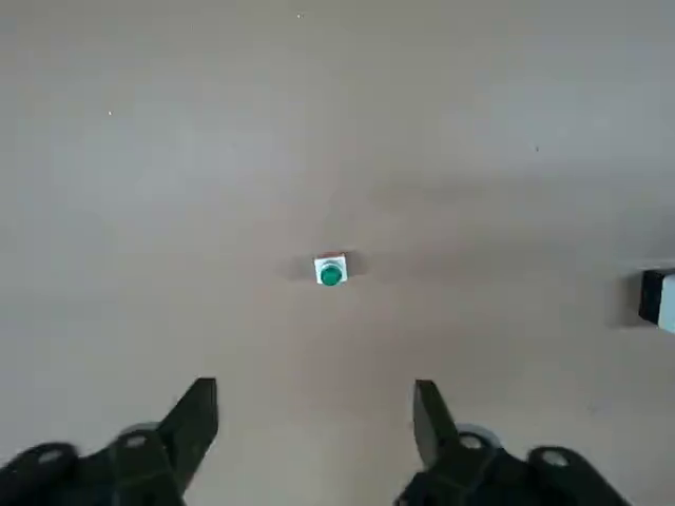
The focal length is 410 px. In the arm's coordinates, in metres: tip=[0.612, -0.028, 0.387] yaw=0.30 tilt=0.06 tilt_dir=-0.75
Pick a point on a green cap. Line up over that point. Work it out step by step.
Green cap: at (329, 273)
Where the gripper would land: (328, 244)
Error right in the image: about 0.001 m
Error up in the image: about -0.023 m
Image right, in the arm's axes = (cos(yaw), sin(yaw)) = (cos(0.30), sin(0.30)) = (0.955, 0.296)
Image up, in the arm's axes = (-sin(yaw), cos(yaw)) = (-0.296, 0.955)
Move = error right * image right + error up * image up = 0.001 * (0.955, 0.296) + (-0.023) * (-0.296, 0.955) = (0.008, -0.022) m
Target = tip + move = (0.612, -0.028) + (0.008, -0.022) = (0.620, -0.050) m
Length of the move = sqrt(0.008^2 + (-0.022)^2) = 0.023 m
Lined up to begin with (within 0.02 m)? 0.023 >= 0.02, so no
